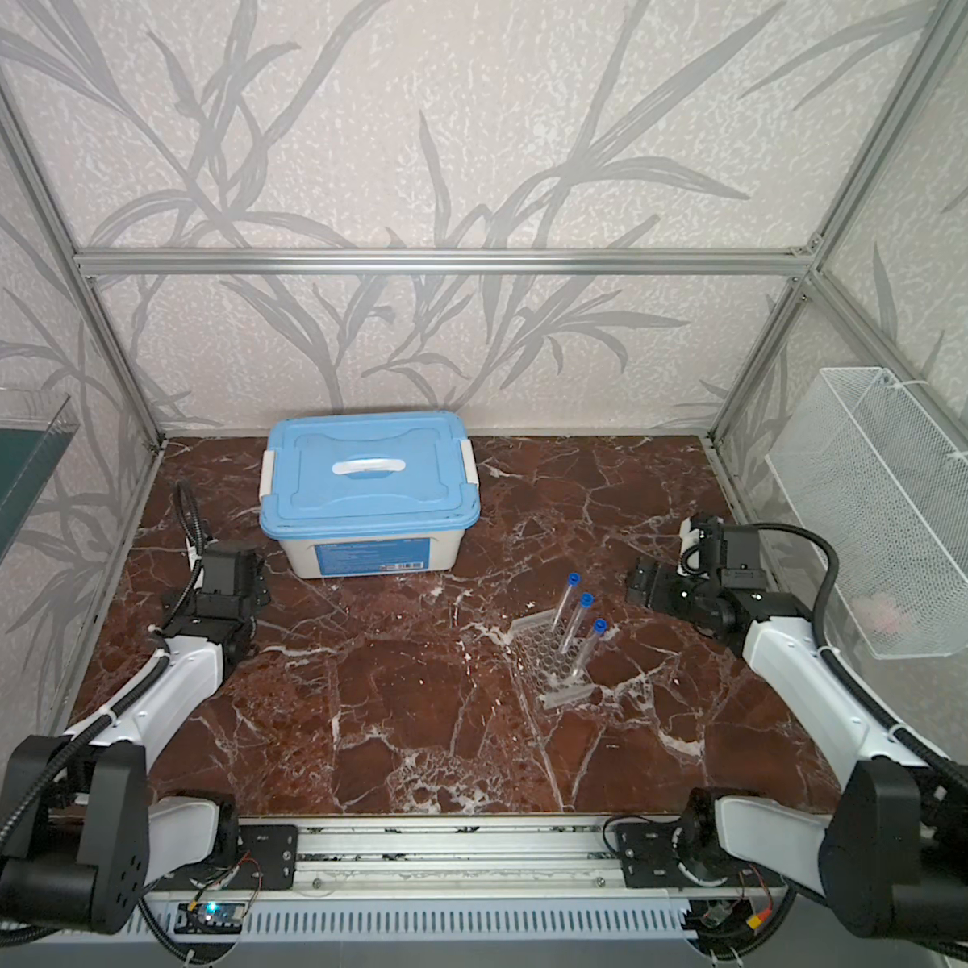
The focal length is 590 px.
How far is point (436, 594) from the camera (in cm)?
100.0
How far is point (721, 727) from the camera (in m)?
0.868
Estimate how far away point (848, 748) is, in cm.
46.0
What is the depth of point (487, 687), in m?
0.900
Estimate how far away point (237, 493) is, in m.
1.146
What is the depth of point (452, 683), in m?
0.903
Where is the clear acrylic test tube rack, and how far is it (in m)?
(562, 678), 0.901 m
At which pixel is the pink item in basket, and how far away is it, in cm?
(880, 611), 74.4 cm
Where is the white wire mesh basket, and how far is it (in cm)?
(918, 528), 64.7 cm
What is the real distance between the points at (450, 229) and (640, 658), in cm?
74.5
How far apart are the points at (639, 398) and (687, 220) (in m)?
0.375
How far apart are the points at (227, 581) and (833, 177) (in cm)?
103.9
